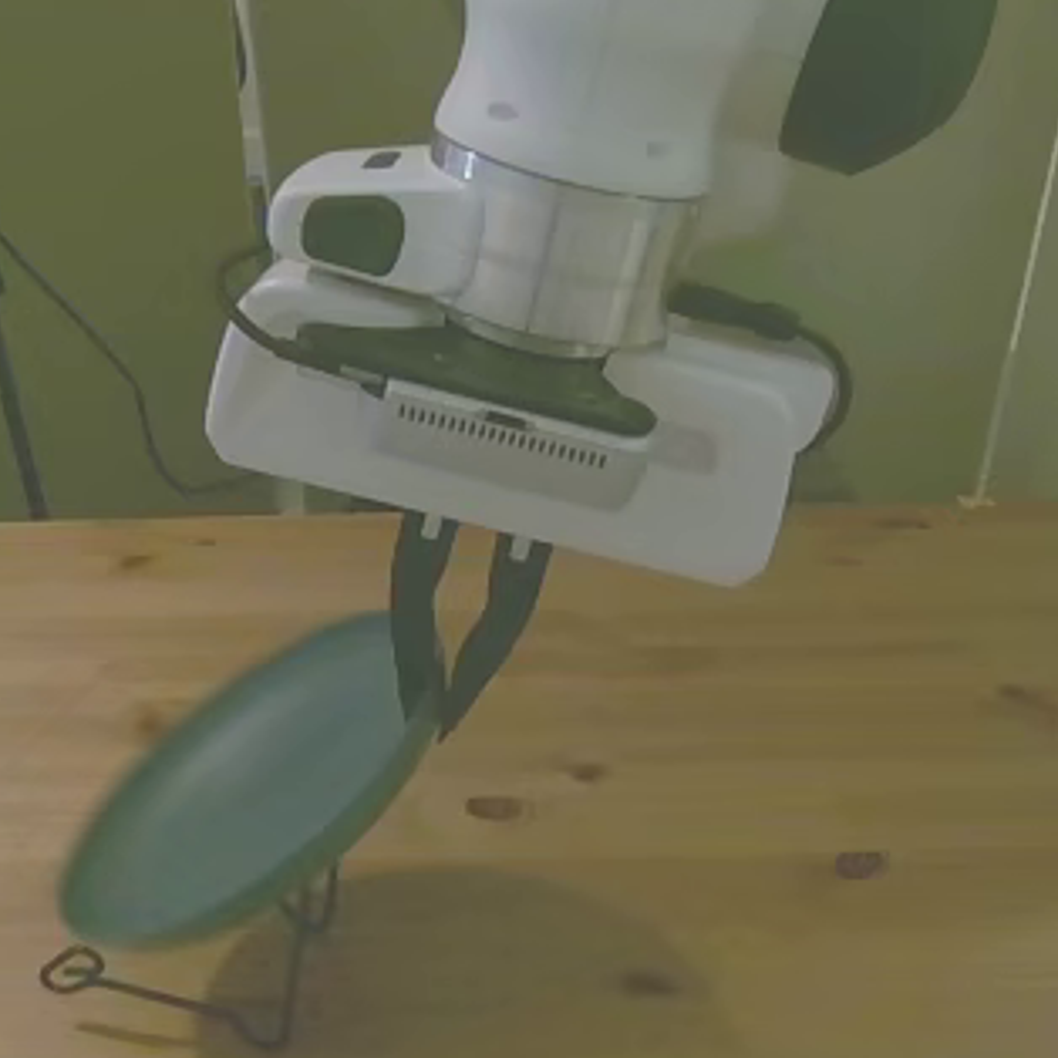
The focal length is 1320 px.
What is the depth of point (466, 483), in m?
0.45
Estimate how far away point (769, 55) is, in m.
0.43
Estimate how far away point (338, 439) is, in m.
0.45
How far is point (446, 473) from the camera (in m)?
0.45
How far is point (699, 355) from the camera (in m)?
0.42
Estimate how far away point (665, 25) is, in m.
0.36
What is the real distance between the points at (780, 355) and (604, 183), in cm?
9.3
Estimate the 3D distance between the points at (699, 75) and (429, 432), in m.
0.14
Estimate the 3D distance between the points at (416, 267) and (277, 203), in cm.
4.7
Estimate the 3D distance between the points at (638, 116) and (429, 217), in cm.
6.6
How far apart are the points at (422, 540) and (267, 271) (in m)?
0.11
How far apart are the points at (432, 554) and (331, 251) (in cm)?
11.7
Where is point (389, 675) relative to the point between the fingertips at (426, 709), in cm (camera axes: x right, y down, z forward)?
-1.4, -1.4, -1.8
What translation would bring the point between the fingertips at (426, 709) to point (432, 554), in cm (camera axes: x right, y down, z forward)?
0.3, -5.9, -4.4
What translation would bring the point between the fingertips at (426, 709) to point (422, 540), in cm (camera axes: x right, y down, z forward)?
-0.1, -6.4, -4.6
